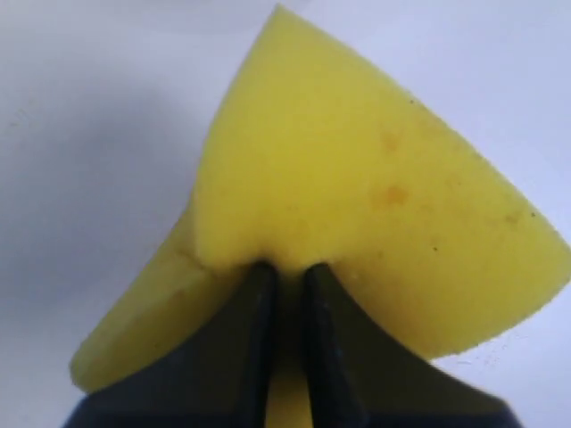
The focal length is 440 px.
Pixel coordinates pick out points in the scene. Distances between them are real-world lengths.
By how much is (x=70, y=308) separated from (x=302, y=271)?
0.528ft

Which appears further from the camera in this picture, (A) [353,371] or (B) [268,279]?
(B) [268,279]

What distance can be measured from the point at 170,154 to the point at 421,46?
15.7cm

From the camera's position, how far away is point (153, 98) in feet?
0.780

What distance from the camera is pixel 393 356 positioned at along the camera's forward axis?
73 mm

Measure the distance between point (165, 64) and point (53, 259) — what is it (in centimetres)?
11.7

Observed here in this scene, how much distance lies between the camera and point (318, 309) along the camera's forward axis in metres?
0.091

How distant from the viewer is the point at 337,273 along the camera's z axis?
0.385 feet

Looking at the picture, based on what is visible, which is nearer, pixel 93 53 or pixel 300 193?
pixel 300 193

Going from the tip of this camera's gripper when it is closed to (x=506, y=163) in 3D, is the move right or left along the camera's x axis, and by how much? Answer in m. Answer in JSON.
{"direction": "right", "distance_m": 0.129}

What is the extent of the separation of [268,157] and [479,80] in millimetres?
201

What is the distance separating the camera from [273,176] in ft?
0.370

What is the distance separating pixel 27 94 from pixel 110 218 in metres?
0.077

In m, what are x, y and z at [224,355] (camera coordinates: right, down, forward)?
(-0.010, 0.026, 0.072)

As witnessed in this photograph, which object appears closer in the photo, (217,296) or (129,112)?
(217,296)

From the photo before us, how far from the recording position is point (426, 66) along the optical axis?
259 millimetres

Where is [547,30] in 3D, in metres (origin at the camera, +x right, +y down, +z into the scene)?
(0.160, -0.101, 0.271)

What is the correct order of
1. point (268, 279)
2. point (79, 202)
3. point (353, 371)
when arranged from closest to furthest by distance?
point (353, 371)
point (268, 279)
point (79, 202)

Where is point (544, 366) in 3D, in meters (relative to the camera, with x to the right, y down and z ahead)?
(0.151, 0.099, 0.257)

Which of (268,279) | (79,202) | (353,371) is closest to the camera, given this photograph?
(353,371)

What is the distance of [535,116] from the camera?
26.6 centimetres

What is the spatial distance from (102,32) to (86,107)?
0.041 metres

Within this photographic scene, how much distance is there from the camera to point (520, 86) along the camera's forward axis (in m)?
0.266

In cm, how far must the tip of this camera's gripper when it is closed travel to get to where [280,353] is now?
0.9

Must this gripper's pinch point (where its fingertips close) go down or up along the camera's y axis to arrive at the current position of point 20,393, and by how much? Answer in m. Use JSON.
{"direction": "down", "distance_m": 0.064}

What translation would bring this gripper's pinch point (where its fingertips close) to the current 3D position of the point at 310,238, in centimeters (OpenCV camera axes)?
(0.5, -2.3, -0.5)

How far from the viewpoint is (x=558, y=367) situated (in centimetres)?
25.8
